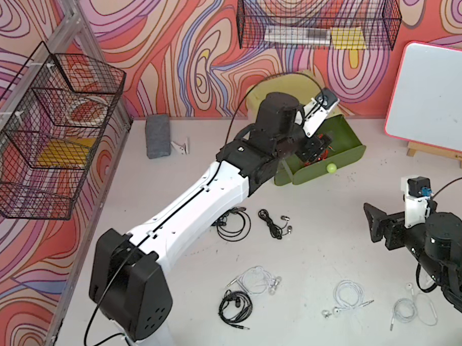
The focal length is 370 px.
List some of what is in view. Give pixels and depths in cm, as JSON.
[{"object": "black earphones front", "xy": [236, 306], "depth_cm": 84.4}, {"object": "grey whiteboard eraser", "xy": [157, 127], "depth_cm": 116.6}, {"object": "black earphones with silver buds", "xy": [277, 232], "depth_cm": 95.3}]
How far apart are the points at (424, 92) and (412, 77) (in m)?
0.053
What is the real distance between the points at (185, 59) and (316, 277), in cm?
71.2
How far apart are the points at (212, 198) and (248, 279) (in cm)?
43.6
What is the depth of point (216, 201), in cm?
52.4
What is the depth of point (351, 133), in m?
0.934
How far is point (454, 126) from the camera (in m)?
1.048
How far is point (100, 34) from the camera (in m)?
1.021
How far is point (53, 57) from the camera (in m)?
0.827
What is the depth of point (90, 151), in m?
0.740
